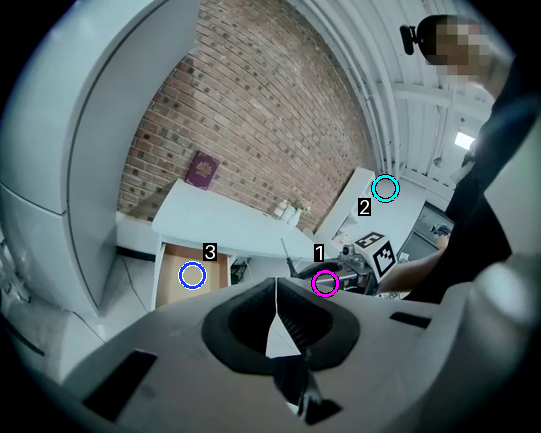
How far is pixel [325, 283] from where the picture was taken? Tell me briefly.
Depth: 0.20 meters.

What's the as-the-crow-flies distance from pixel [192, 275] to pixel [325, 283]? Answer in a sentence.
They're about 0.55 meters apart.

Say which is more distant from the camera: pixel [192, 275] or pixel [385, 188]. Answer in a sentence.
That's pixel [385, 188].

